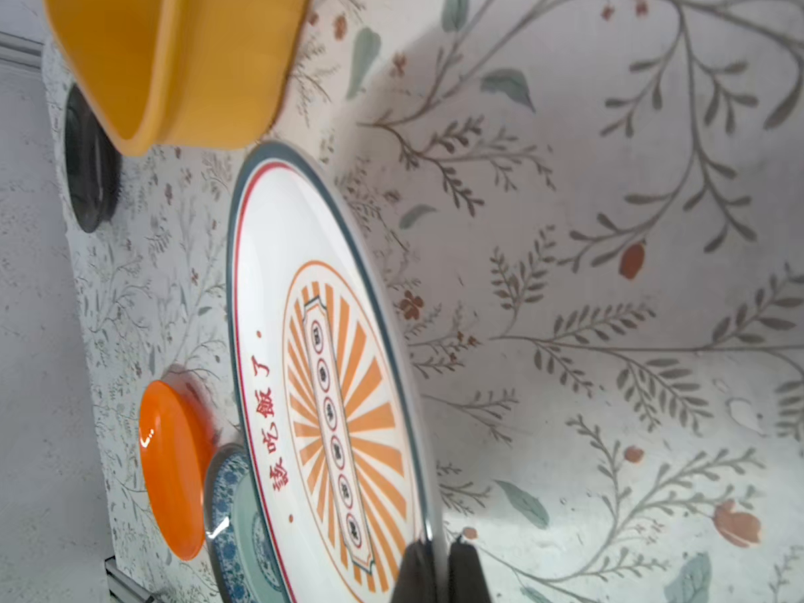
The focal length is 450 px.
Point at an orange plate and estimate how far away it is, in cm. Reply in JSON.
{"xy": [181, 521], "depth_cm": 41.6}
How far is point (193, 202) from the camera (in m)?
0.361
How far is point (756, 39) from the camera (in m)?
0.120
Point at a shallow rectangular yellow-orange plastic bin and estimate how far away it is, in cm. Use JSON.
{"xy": [177, 49], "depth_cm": 19.5}
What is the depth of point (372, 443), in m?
0.135
